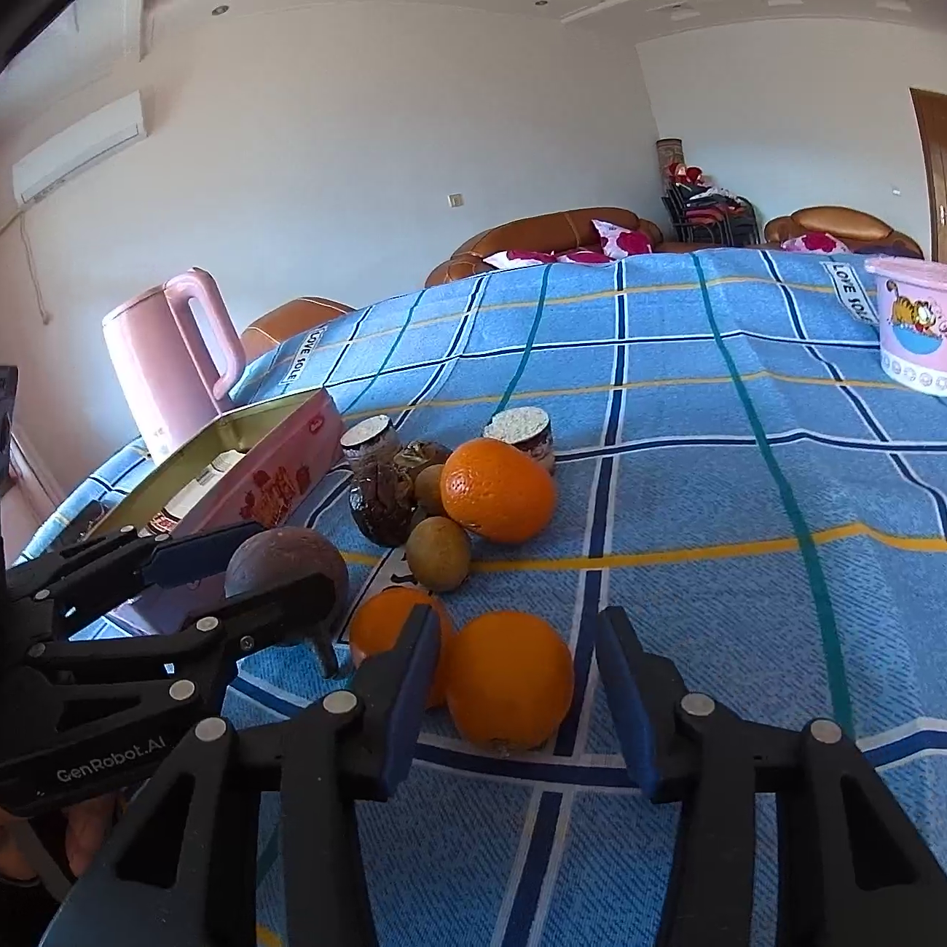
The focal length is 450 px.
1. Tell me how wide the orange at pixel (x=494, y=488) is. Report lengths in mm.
46 mm
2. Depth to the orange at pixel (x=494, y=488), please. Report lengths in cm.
16.4 cm
